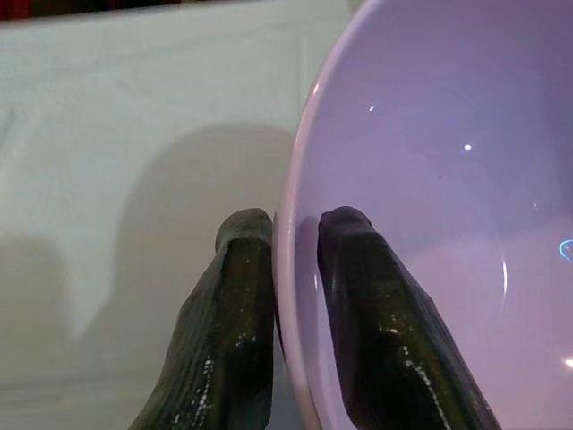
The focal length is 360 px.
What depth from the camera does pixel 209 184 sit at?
138 mm

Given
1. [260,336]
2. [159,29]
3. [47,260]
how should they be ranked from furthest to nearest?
[159,29] → [47,260] → [260,336]

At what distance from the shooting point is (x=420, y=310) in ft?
0.202

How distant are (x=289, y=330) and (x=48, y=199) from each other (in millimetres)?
96

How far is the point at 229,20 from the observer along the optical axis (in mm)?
196

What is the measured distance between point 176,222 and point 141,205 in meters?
0.013

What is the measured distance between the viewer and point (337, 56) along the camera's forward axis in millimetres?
77

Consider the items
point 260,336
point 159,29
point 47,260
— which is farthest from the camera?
point 159,29

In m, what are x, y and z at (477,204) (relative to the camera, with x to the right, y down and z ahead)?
(0.071, -0.002, 0.135)

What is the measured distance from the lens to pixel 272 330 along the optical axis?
0.063 meters

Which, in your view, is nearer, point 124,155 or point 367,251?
point 367,251

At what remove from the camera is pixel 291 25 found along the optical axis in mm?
222

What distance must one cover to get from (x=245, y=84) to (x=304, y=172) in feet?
0.366

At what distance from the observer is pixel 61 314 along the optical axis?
4.24 inches

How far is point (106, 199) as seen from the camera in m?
0.123

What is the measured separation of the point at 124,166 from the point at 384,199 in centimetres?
9.1

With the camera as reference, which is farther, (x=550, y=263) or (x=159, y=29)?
(x=159, y=29)

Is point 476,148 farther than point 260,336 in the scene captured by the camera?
Yes

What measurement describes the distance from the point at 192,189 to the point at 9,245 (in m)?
0.059

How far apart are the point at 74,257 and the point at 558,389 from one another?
167 mm

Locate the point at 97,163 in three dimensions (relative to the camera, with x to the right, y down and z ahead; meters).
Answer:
(-0.066, -0.016, 0.126)

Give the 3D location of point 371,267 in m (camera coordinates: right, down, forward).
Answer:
(0.016, 0.011, 0.068)

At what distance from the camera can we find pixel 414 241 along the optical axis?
12.8cm
